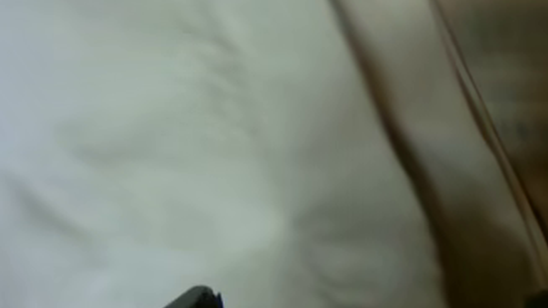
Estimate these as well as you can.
Can you measure point 324,104 to point 148,47? (Unit: cm) Format: JSON

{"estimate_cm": 5.2}

Measure the straight-line distance from point 371,195 to point 36,241. (Unit: cm) Format: JSON

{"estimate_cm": 11.0}

what is distance of point 324,104 to the camera
(Unit: cm) Format: JSON

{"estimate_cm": 13.1}

